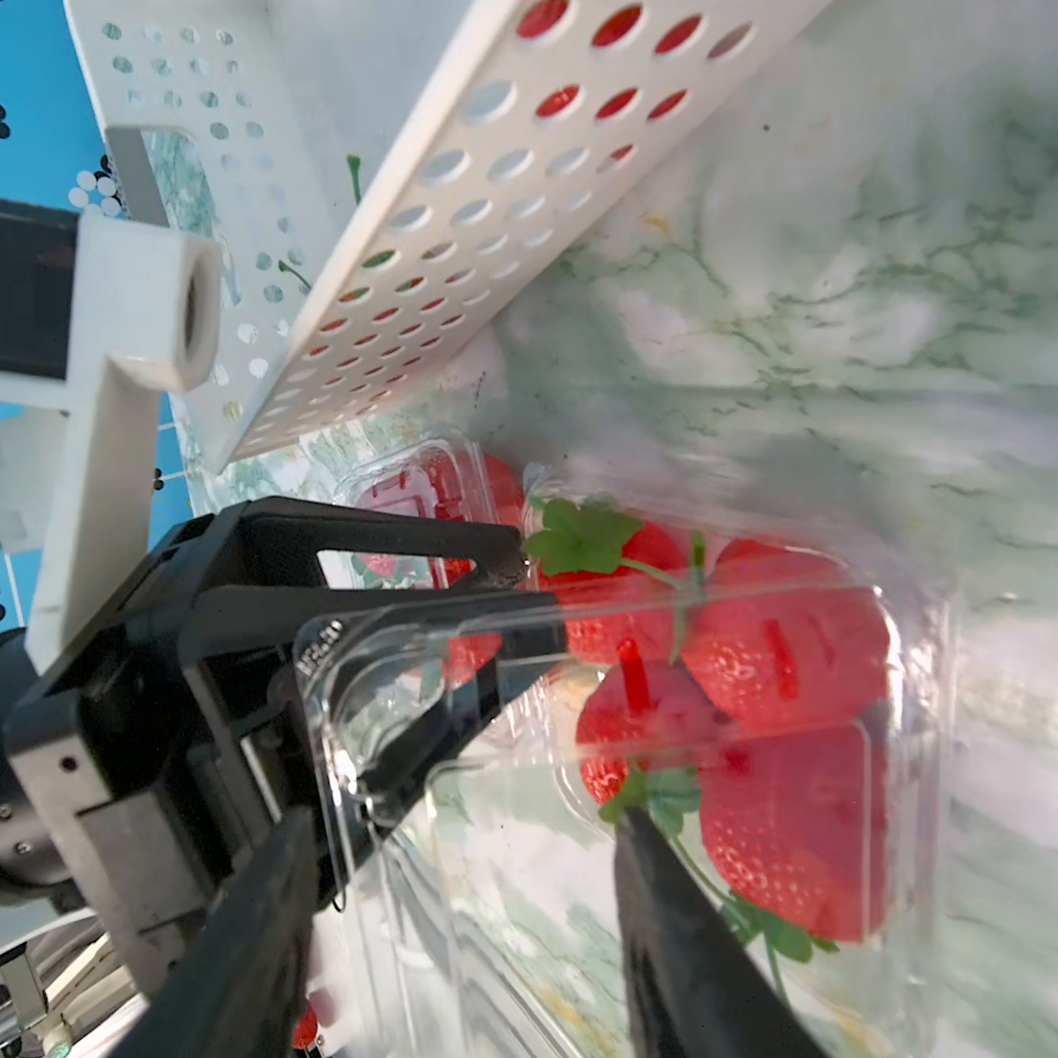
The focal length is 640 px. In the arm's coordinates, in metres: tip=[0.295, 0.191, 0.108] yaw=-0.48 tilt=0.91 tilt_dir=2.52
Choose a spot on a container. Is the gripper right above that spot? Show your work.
Container: at (740, 696)
Spot straight below the gripper: (684, 682)
Error right in the image ≈ 0.009 m
Error up in the image ≈ -0.001 m
Image right, in the arm's axes = (cos(yaw), sin(yaw)) = (cos(-0.48), sin(-0.48)) = (0.887, -0.462)
Image up, in the arm's axes = (-sin(yaw), cos(yaw)) = (0.462, 0.887)
Move = error right × image right + error up × image up = 0.009 × (0.887, -0.462) + (-0.001) × (0.462, 0.887) = (0.008, -0.005) m
New position = tip + move = (0.295, 0.191) + (0.008, -0.005) = (0.303, 0.186) m
Distance to move = √(0.008² + (-0.005)²) = 0.009 m
Lined up (within 0.02 m)? 0.009 < 0.02, so yes
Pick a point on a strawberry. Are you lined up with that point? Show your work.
Strawberry: at (790, 645)
Spot straight below the gripper: (684, 682)
Error right in the image ≈ 0.012 m
Error up in the image ≈ 0.009 m
Image right, in the arm's axes = (cos(yaw), sin(yaw)) = (cos(-0.48), sin(-0.48)) = (0.887, -0.462)
Image up, in the arm's axes = (-sin(yaw), cos(yaw)) = (0.462, 0.887)
Move = error right × image right + error up × image up = 0.012 × (0.887, -0.462) + 0.009 × (0.462, 0.887) = (0.015, 0.002) m
New position = tip + move = (0.295, 0.191) + (0.015, 0.002) = (0.310, 0.193) m
Distance to move = √(0.015² + 0.002²) = 0.015 m
Lined up (within 0.02 m)? 0.015 < 0.02, so yes
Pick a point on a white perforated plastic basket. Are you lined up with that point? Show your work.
White perforated plastic basket: at (260, 33)
Spot straight below the gripper: (684, 682)
Error right in the image ≈ -0.253 m
Error up in the image ≈ 0.157 m
Image right, in the arm's axes = (cos(yaw), sin(yaw)) = (cos(-0.48), sin(-0.48)) = (0.887, -0.462)
Image up, in the arm's axes = (-sin(yaw), cos(yaw)) = (0.462, 0.887)
Move = error right × image right + error up × image up = -0.253 × (0.887, -0.462) + 0.157 × (0.462, 0.887) = (-0.152, 0.256) m
New position = tip + move = (0.295, 0.191) + (-0.152, 0.256) = (0.143, 0.447) m
Distance to move = √((-0.152)² + 0.256²) = 0.298 m
Lined up (within 0.02 m)? 0.298 ≥ 0.02, so no
